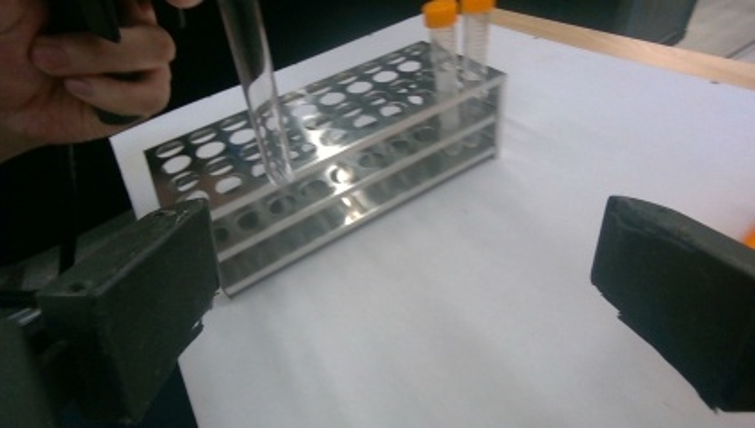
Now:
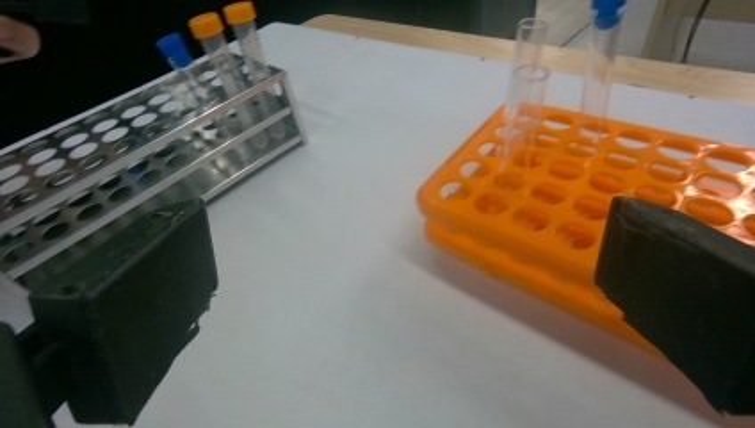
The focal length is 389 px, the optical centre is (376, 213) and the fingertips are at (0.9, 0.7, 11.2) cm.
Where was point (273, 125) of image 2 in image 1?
[471, 134]
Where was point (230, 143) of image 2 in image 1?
[427, 150]
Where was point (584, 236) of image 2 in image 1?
out of view
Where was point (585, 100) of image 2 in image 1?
out of view
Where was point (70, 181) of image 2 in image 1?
[272, 172]
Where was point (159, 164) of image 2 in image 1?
[357, 161]
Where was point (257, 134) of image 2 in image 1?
[454, 143]
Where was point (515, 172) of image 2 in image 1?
out of view
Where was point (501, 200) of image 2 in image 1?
out of view
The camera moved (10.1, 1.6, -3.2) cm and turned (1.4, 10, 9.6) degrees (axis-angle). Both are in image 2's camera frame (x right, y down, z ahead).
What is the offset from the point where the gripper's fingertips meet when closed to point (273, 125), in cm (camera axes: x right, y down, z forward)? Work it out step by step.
Same point in image 1: (471, 134)
Lens distortion: small
With the camera's turn undone = (471, 134) rotated by (-1.4, -10, -9.6) degrees = (388, 137)
Shift in x = 388 - 273 = 115 px
Pixels from centre = 388 - 376 = 12 px
Depth = (focal length * move right - pixels from centre * move ahead) / shift = (389 * 10.1 - 12 * (-3.2)) / 115 = (3928.9 - (-38.4)) / 115 = 3967.3 / 115 = 34.5 cm
Right of the camera = (x - centre x) * depth / focal length = (273 - 376) * 34.5 / 389 = -9.1 cm
Down from the camera = (y - centre y) * depth / focal length = (125 - 213) * 34.5 / 389 = -7.8 cm
Offset = (right, down, depth) - fingertips = (-9.1, -7.8, 34.5) - (0.9, 0.7, 11.2) = (-10.0, -8.5, 23.3) cm
Is that point where the fingertips would close? no
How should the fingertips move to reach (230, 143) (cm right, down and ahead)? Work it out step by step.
Same point in image 1: (427, 150)
Lens distortion: small
With the camera's turn undone = (427, 150) rotated by (-1.4, -10, -9.6) degrees = (349, 158)
Shift in x = 349 - 230 = 119 px
Pixels from centre = 349 - 376 = -27 px
Depth = (focal length * move right - pixels from centre * move ahead) / shift = (389 * 10.1 - (-27) * (-3.2)) / 119 = (3928.9 - 86.4) / 119 = 3842.5 / 119 = 32.3 cm
Right of the camera = (x - centre x) * depth / focal length = (230 - 376) * 32.3 / 389 = -12.1 cm
Down from the camera = (y - centre y) * depth / focal length = (143 - 213) * 32.3 / 389 = -5.8 cm
Offset = (right, down, depth) - fingertips = (-12.1, -5.8, 32.3) - (0.9, 0.7, 11.2) = (-13.0, -6.5, 21.1) cm
Is that point where the fingertips would close? no
